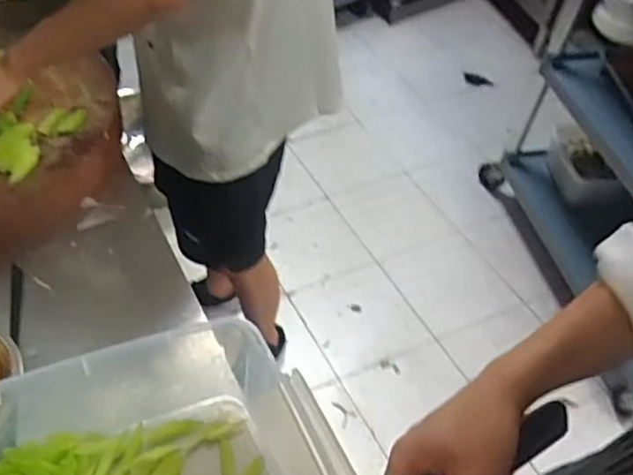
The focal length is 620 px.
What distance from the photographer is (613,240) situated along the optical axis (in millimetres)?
496

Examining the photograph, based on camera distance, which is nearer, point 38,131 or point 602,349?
point 602,349

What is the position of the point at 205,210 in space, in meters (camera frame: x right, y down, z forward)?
(-0.201, -0.047, 1.094)

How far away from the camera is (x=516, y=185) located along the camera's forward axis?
2153mm

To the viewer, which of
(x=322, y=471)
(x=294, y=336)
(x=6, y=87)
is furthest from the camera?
(x=294, y=336)

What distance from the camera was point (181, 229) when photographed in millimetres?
1195

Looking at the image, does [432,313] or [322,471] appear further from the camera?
[432,313]

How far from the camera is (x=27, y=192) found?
80.6cm

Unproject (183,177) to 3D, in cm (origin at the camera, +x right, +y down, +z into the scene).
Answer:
(-23.7, -10.4, 107.4)

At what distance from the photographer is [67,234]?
855mm

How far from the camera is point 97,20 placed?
2.744 ft

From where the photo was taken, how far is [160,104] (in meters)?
1.016

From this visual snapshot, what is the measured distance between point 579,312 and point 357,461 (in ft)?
3.669

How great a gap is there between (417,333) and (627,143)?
78.1cm

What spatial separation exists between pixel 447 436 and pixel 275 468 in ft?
0.896

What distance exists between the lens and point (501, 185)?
2132 mm

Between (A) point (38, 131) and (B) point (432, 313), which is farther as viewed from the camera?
(B) point (432, 313)

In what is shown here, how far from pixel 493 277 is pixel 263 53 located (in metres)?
1.269

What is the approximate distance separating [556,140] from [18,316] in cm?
171.1

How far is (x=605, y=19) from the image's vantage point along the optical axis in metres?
2.350

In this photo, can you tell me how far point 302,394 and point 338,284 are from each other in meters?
1.221

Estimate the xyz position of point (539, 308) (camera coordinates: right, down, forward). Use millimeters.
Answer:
(635, 210, 1899)

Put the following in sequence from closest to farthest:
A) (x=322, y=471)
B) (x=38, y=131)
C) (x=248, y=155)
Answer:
(x=322, y=471)
(x=38, y=131)
(x=248, y=155)
